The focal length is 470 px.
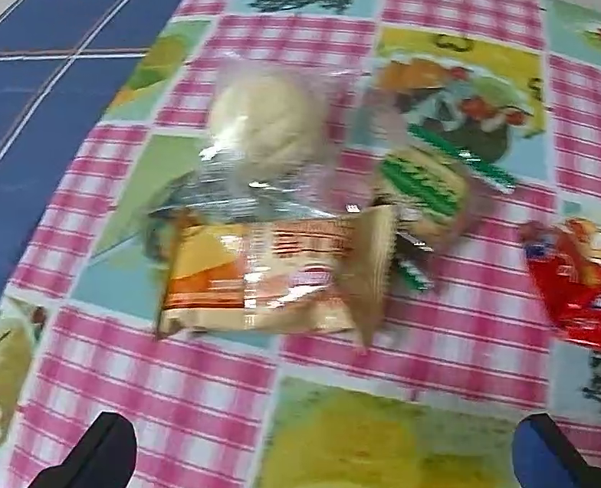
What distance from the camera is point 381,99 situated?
0.272 m

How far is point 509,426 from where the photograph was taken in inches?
6.96

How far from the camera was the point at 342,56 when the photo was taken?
11.62 inches

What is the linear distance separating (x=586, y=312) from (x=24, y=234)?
30.2 centimetres

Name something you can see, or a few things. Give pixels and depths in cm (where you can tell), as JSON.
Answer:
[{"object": "orange-and-cream packet", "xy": [278, 281], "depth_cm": 18.7}, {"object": "red packet", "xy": [589, 289], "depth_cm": 16.1}, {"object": "clear-wrapped bun", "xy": [267, 124]}, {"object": "checked tablecloth", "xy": [186, 419], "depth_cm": 19.3}, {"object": "green-striped sweet", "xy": [424, 189], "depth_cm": 21.6}]

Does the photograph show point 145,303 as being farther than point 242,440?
Yes

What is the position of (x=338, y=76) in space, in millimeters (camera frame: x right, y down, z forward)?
(23, -107, 286)

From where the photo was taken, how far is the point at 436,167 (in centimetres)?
22.0

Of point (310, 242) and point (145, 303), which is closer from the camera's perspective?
point (310, 242)

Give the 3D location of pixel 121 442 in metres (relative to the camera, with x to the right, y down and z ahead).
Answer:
(-0.042, 0.045, 0.098)

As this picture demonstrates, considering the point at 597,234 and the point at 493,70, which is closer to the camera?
the point at 597,234

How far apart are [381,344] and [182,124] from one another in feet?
0.592

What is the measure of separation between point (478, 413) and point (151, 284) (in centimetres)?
16.7

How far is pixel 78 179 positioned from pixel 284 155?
13.9cm

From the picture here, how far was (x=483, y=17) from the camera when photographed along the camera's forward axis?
12.03 inches

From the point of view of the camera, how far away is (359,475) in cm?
17.4

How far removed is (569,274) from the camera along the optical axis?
0.160 m

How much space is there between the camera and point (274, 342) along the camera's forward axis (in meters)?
0.207
